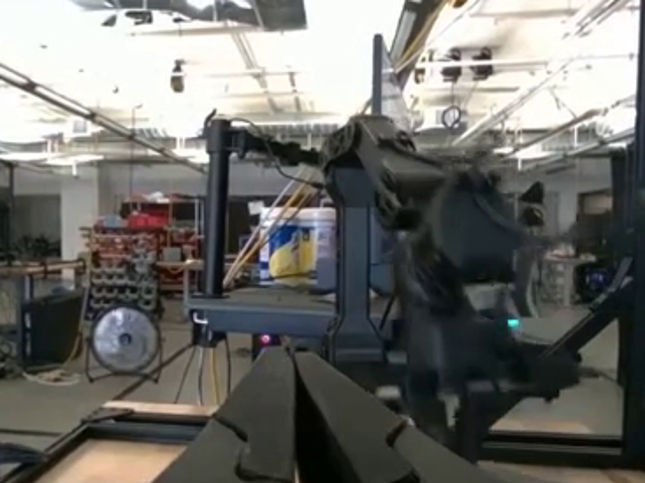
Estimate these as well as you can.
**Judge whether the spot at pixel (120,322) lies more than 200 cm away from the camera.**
yes

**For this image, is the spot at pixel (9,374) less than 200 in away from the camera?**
yes

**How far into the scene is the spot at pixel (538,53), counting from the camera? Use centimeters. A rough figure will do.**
426 cm

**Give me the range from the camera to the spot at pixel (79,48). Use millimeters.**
4090 mm

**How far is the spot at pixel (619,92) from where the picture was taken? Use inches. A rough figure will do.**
167 in

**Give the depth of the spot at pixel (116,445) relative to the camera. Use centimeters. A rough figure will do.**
56 cm

